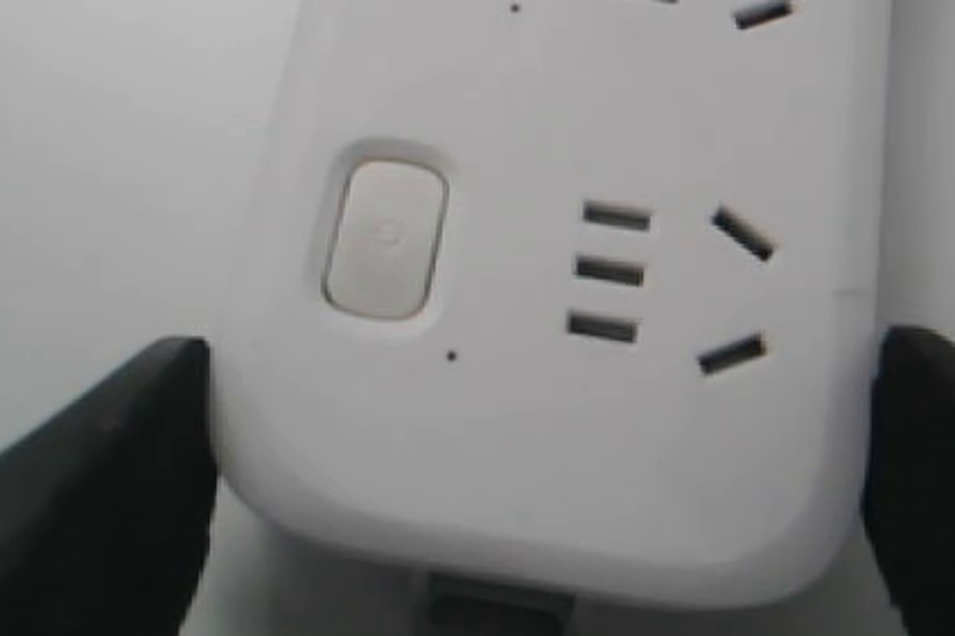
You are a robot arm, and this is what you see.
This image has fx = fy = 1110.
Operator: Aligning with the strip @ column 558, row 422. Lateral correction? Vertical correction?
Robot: right: 0.1 cm, up: 0.8 cm
